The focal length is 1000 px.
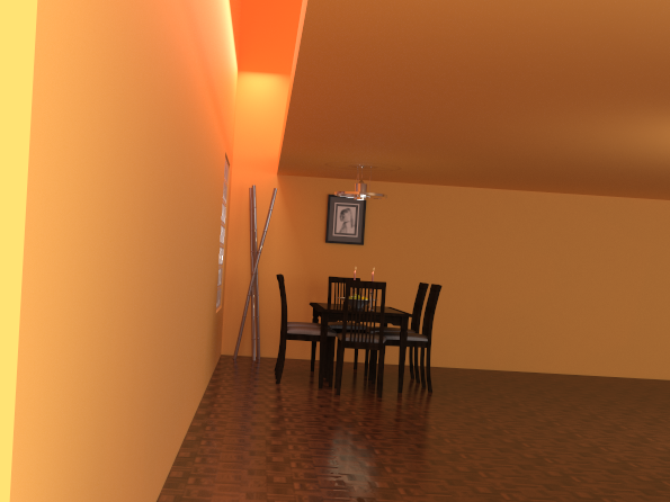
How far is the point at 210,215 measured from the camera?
235 inches

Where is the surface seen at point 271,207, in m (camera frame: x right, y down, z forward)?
(-0.57, -0.39, 9.04)

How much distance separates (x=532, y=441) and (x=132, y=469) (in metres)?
3.15

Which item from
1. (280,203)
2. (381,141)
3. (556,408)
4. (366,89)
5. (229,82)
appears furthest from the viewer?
(280,203)

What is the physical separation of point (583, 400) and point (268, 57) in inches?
168

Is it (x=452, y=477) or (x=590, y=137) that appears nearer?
(x=452, y=477)

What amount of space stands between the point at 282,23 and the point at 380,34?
5.99 meters

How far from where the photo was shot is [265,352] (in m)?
9.33

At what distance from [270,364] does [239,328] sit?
742 mm

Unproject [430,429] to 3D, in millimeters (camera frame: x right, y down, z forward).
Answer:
(539, 1006, 5615)

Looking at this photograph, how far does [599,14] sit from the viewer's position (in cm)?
316

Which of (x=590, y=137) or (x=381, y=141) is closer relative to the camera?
(x=590, y=137)

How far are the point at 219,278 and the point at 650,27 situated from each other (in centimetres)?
535

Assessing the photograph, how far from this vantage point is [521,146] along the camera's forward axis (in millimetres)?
6389

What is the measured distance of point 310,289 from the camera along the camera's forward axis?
30.8 feet

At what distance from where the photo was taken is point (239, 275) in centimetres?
932

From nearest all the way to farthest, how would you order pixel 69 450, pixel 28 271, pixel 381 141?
pixel 28 271, pixel 69 450, pixel 381 141

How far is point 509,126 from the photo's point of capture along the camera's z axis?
557cm

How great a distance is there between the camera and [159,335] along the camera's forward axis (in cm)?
330

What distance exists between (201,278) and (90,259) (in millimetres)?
3569

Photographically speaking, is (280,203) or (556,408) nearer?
(556,408)

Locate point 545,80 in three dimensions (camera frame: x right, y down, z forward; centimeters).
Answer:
(88, -71, 424)

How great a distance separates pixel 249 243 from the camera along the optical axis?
30.6 ft
